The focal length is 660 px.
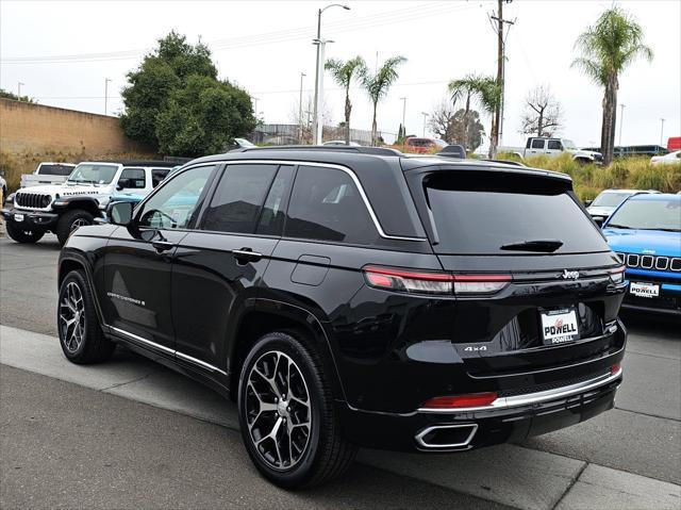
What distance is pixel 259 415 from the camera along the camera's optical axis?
11.8 ft

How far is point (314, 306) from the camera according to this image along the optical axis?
3.21m

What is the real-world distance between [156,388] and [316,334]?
2334 mm

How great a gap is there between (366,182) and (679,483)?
2.50m

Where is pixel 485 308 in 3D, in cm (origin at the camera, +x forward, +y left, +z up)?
(296, -65, -24)

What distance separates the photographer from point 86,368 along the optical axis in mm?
5473

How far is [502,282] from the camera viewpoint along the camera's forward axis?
2998 mm

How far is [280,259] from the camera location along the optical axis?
11.5 feet

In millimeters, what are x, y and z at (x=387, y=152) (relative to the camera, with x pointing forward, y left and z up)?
(3467, -250, 539)

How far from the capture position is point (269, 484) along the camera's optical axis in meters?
3.52

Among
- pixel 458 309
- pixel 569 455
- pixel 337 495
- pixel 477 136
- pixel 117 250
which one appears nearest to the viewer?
pixel 458 309

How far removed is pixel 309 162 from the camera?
3727mm

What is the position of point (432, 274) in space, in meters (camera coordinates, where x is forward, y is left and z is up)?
(2.92, -0.41, -0.09)

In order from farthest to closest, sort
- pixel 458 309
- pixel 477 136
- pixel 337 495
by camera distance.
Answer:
1. pixel 477 136
2. pixel 337 495
3. pixel 458 309

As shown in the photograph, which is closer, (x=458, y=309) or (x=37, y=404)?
(x=458, y=309)

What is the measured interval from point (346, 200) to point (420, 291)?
736 mm

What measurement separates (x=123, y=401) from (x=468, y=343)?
2.84m

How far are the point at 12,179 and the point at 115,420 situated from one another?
33282 millimetres

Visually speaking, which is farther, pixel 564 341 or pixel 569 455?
pixel 569 455

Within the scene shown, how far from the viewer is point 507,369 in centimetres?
303

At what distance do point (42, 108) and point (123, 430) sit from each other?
3658 cm

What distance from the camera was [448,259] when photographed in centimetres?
296

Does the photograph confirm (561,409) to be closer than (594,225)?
Yes
